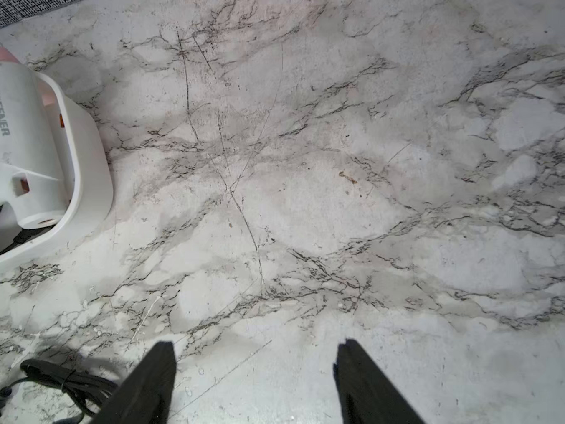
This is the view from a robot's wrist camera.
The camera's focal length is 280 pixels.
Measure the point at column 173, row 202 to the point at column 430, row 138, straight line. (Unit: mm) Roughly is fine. 260mm
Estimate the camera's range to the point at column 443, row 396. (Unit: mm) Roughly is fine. Around 249mm.
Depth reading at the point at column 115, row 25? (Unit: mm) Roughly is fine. Roughly 320mm.
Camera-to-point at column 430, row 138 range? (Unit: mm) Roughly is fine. Maybe 272mm.
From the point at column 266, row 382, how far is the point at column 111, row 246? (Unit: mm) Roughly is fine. Straight line: 205mm.
